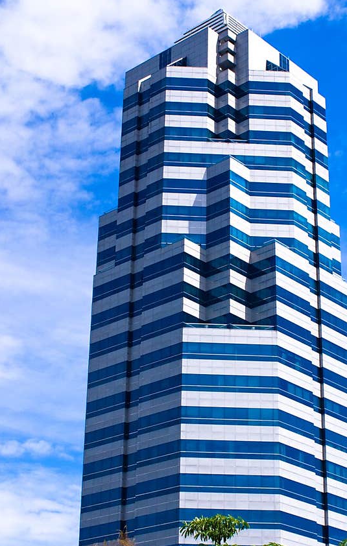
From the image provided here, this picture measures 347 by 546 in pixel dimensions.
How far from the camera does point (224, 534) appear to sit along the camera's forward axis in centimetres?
4409

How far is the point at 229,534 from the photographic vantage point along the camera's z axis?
44256 millimetres

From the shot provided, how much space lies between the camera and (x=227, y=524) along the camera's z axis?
44.4 metres

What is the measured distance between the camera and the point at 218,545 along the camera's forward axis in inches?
1677
